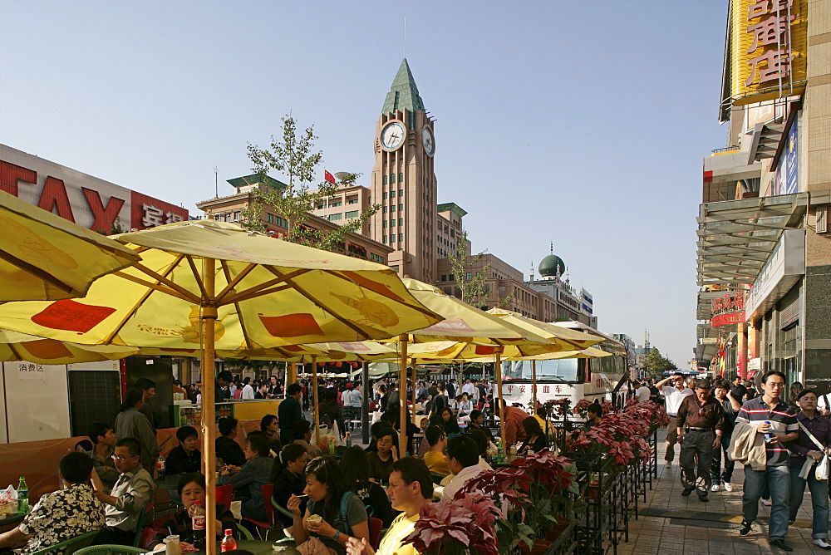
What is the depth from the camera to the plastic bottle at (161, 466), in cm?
805.9
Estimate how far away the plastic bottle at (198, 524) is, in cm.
394.7
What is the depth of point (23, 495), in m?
5.805
